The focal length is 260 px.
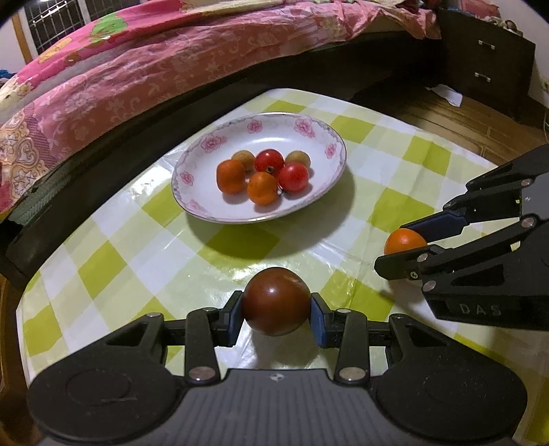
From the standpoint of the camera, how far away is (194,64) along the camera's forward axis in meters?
0.304

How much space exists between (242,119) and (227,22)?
0.213 meters

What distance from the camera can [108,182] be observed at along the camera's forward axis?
11.52 inches

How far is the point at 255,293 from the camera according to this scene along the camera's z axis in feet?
0.434

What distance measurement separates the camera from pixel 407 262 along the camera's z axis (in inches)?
5.54

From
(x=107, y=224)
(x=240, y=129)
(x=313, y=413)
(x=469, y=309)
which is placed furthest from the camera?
(x=240, y=129)

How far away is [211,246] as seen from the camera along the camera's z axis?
230 millimetres

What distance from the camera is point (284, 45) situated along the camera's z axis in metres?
0.376

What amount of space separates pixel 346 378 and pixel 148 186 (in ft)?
1.027

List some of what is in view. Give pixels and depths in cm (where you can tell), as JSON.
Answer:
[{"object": "pink floral quilt", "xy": [137, 69], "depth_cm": 25.5}, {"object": "dark wooden drawer cabinet", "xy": [487, 61]}, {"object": "green-and-white checked plastic tablecloth", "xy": [113, 267], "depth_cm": 22.7}]

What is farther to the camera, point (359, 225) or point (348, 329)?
point (359, 225)

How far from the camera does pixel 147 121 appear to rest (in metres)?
0.303

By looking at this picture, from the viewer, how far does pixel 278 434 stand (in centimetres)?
4.1

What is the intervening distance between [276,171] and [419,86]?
1263 mm

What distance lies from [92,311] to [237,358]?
0.516 feet

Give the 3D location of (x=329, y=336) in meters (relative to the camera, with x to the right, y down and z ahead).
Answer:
(0.023, 0.041, 0.099)

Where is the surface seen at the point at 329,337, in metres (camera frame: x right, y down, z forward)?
(0.022, 0.042, 0.100)
